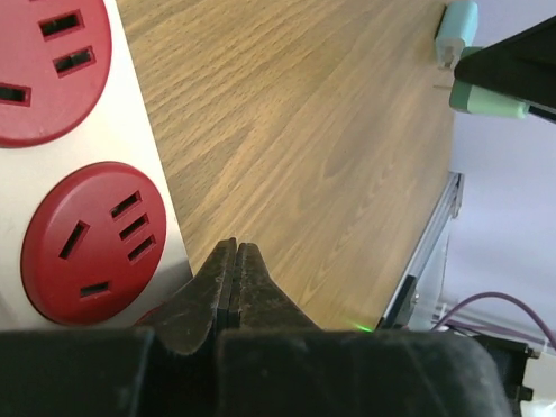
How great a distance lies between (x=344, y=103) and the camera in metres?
0.264

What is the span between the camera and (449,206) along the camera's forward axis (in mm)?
685

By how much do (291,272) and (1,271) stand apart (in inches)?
7.47

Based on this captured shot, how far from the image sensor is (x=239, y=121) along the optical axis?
6.98 inches

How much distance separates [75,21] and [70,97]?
14 millimetres

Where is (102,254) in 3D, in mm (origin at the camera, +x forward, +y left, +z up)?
(91, 37, -10)

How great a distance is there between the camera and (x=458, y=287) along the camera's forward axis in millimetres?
867

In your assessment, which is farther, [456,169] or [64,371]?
[456,169]

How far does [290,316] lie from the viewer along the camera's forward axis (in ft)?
0.276

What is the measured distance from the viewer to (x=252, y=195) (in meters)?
0.198

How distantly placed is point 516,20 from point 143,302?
560mm

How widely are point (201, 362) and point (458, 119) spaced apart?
639mm

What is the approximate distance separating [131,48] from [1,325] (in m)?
0.081

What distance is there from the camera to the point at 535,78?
0.835 ft

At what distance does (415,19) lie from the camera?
34.4 cm

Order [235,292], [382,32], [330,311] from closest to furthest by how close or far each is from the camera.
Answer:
[235,292], [382,32], [330,311]

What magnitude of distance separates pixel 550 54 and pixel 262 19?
0.576 feet

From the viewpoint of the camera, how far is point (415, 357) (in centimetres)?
3.3

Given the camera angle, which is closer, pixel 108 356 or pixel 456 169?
pixel 108 356

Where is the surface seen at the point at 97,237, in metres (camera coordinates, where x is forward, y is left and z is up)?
(0.089, 0.037, -0.006)

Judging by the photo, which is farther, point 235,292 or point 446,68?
point 446,68

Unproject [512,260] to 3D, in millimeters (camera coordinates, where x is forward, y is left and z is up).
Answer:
(755, -393, -87)

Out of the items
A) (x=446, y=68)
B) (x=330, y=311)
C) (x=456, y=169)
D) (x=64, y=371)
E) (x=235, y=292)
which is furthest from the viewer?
(x=456, y=169)
